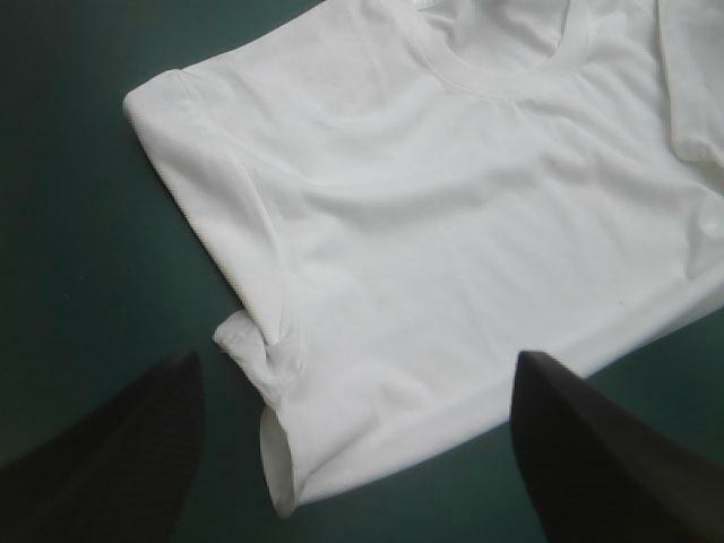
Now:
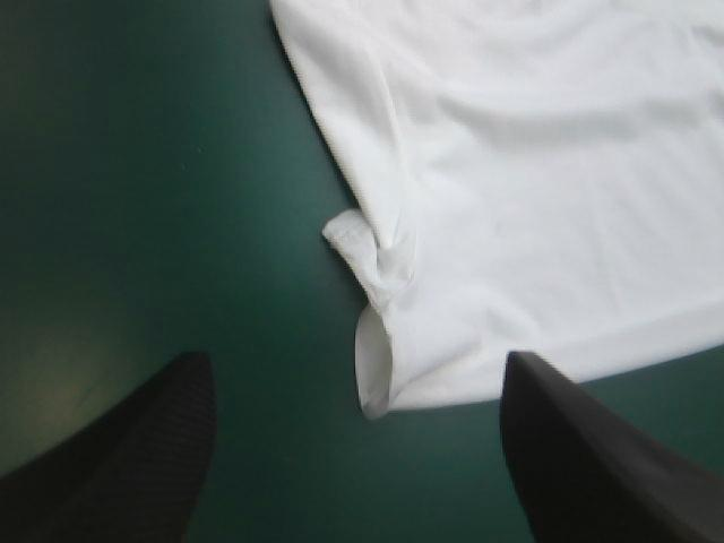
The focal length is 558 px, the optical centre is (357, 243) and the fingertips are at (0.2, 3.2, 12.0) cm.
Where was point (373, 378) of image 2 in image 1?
[280, 475]
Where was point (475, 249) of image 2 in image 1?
[359, 329]
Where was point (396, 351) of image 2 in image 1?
[294, 443]
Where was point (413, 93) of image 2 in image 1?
[281, 193]
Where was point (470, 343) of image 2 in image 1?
[367, 421]
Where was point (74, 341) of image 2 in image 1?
out of view
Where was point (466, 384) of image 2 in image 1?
[370, 462]
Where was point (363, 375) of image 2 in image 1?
[271, 474]
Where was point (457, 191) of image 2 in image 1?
[334, 277]
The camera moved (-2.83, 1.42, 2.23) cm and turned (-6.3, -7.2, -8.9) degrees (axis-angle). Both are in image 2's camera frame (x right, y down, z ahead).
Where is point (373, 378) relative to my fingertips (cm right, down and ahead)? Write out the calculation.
In image 1: (280, 475)
Lens distortion: small
With the camera's turn undone = (280, 475) rotated by (6.3, 7.2, 8.9) degrees = (323, 395)
Shift in x = 323 - 373 = -50 px
Pixels from centre = 323 - 357 = -34 px
Depth = (focal length · move right - pixels from centre · move ahead) / shift = (558 · (-2.83) - (-34) · 2.23) / (-50) = (-1579.14 - (-75.82)) / (-50) = -1503.32 / (-50) = 30.1 cm
Right of the camera = (x - centre x) · depth / focal length = (373 - 357) · 30.1 / 558 = 0.9 cm
Down from the camera = (y - centre y) · depth / focal length = (378 - 243) · 30.1 / 558 = 7.3 cm
Offset = (right, down, depth) - fingertips = (0.9, 7.3, 30.1) - (0.2, 3.2, 12.0) = (0.7, 4.1, 18.1) cm
Would the fingertips close on that exact spot? no
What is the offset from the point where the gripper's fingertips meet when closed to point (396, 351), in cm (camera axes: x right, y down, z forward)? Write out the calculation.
In image 1: (294, 443)
Lens distortion: small
With the camera's turn undone = (294, 443) rotated by (6.3, 7.2, 8.9) degrees = (341, 369)
Shift in x = 341 - 396 = -55 px
Pixels from centre = 341 - 357 = -16 px
Depth = (focal length · move right - pixels from centre · move ahead) / shift = (558 · (-2.83) - (-16) · 2.23) / (-55) = (-1579.14 - (-35.68)) / (-55) = -1543.46 / (-55) = 28.1 cm
Right of the camera = (x - centre x) · depth / focal length = (396 - 357) · 28.1 / 558 = 2.0 cm
Down from the camera = (y - centre y) · depth / focal length = (351 - 243) · 28.1 / 558 = 5.4 cm
Offset = (right, down, depth) - fingertips = (2.0, 5.4, 28.1) - (0.2, 3.2, 12.0) = (1.8, 2.2, 16.1) cm
Would the fingertips close on that exact spot? no
